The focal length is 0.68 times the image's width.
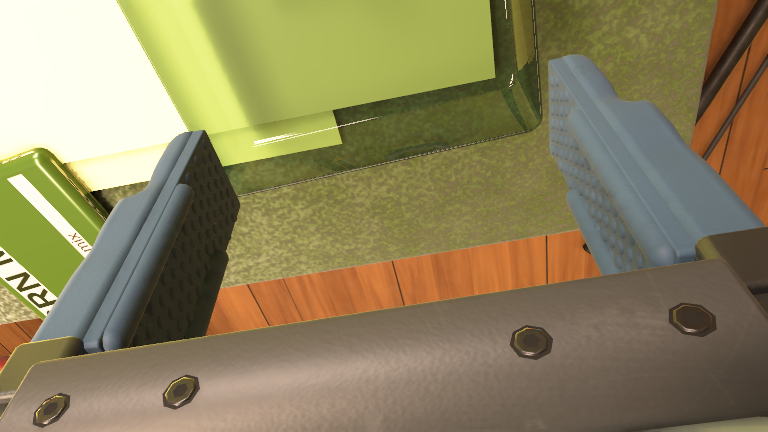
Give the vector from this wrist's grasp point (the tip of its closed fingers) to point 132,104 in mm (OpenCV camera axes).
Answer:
(-264, -95, 404)

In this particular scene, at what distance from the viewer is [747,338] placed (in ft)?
0.183

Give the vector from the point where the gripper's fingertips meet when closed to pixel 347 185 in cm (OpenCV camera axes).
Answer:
(-4.3, -1.5, 49.0)

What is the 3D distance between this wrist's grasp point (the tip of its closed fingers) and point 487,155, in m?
0.485

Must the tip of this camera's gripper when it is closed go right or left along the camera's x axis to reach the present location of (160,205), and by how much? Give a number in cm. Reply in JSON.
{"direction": "left", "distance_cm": 5.0}

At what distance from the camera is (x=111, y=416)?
6.5 centimetres

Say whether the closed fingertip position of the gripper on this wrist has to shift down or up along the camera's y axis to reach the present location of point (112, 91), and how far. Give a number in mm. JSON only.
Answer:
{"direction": "up", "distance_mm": 107}

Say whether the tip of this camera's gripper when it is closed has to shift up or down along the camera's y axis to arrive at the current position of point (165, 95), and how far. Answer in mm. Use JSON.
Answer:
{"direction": "up", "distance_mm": 104}

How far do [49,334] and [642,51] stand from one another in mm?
587

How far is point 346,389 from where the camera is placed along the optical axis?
0.061 meters

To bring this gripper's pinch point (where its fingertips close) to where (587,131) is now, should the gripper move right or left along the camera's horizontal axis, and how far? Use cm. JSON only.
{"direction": "right", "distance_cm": 4.3}

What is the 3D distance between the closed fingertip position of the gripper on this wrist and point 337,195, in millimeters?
502

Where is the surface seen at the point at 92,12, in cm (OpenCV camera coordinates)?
(-27.4, -19.2, 49.6)

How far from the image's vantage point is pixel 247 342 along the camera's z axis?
0.070 metres

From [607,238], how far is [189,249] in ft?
0.312

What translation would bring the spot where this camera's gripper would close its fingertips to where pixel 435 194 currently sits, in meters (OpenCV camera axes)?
(0.065, -0.004, 0.501)

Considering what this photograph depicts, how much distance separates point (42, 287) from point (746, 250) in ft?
2.650

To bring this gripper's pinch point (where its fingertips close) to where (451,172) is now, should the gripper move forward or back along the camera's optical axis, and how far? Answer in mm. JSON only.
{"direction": "forward", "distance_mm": 481}

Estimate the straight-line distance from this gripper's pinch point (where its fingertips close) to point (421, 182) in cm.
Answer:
49.2

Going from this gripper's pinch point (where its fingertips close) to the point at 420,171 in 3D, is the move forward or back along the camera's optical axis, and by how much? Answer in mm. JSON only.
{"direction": "forward", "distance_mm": 479}
